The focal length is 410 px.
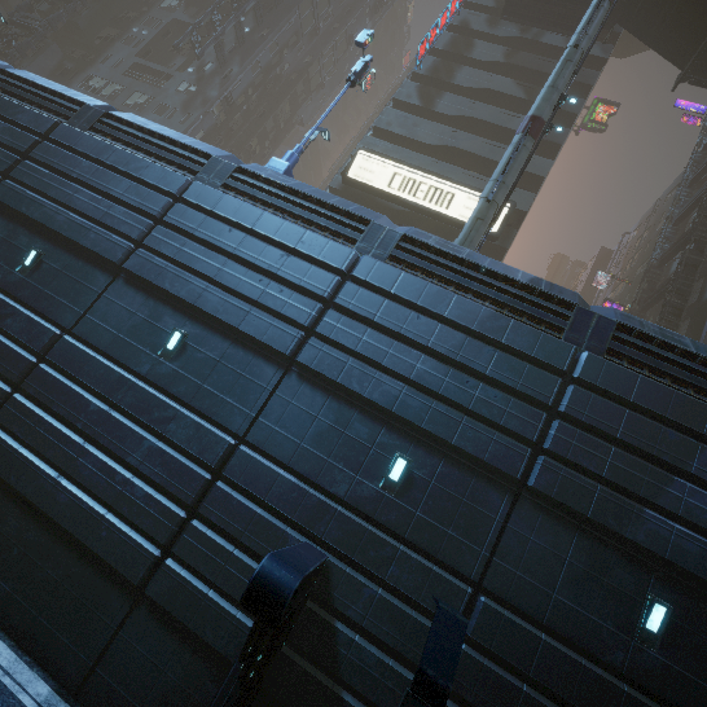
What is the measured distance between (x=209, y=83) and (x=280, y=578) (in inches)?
1649

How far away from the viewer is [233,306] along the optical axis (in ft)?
35.9

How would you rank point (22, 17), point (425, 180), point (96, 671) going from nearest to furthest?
point (96, 671) → point (425, 180) → point (22, 17)

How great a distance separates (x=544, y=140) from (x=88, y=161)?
27.0 m

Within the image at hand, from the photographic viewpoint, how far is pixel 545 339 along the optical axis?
10.3 metres

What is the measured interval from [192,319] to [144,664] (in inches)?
310

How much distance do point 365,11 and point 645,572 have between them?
61.5 metres

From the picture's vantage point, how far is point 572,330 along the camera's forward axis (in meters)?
10.8

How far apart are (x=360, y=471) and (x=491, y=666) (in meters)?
4.29

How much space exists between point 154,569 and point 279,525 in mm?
2906

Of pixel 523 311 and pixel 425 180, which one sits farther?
pixel 425 180

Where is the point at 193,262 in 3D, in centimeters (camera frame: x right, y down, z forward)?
(-457, -258, 1154)

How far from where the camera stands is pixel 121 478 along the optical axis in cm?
934

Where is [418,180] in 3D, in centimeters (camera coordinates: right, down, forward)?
(400, -1079, 2632)

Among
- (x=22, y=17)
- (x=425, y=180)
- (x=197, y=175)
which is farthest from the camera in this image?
(x=22, y=17)

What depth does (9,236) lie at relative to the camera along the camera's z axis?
12436 mm

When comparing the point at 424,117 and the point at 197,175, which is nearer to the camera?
the point at 197,175

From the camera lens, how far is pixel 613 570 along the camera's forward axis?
8598mm

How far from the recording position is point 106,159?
43.2 ft

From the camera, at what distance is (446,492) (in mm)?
9237

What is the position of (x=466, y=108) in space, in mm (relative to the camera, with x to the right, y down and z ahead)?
(7753, -16989, 29419)

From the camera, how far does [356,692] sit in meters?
7.79

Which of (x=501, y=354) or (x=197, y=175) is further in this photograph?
(x=197, y=175)
